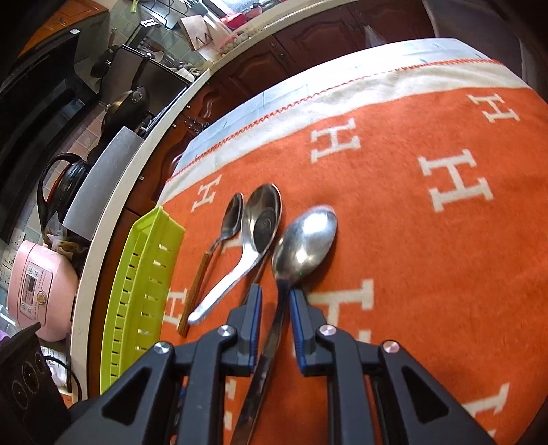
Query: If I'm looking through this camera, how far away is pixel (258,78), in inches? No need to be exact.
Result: 31 inches
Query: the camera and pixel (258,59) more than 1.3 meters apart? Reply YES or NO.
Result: NO
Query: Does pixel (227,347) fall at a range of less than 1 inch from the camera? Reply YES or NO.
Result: NO
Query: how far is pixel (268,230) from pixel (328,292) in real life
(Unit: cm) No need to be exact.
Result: 7 centimeters
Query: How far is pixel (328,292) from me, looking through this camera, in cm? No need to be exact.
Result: 12 centimeters
